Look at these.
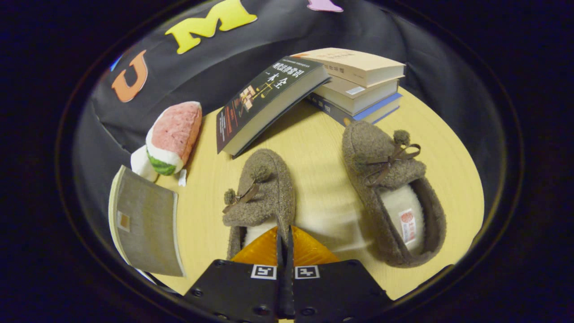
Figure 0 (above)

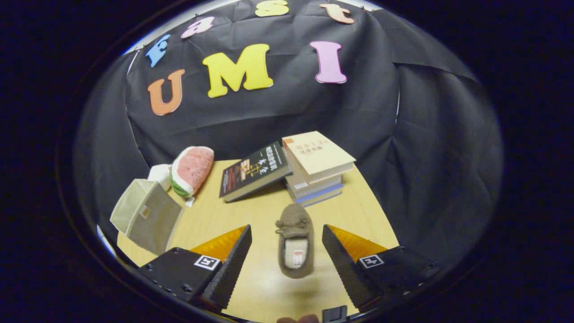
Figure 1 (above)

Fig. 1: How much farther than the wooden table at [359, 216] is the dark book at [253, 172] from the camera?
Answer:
~9.7 centimetres
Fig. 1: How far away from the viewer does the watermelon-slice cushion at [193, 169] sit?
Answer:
~48.0 centimetres
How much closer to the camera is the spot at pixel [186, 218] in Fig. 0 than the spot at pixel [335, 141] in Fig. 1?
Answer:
57.0 centimetres
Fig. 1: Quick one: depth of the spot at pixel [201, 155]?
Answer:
~55.6 centimetres
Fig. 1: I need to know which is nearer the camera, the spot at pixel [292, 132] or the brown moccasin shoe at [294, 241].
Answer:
the brown moccasin shoe at [294, 241]
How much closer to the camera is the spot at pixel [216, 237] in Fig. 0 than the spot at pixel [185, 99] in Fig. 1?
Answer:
38.3 centimetres
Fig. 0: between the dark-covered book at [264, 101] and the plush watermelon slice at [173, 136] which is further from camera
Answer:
the plush watermelon slice
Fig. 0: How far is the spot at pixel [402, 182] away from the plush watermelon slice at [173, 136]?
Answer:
~45.6 centimetres
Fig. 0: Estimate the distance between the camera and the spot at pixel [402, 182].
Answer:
~12.0 centimetres
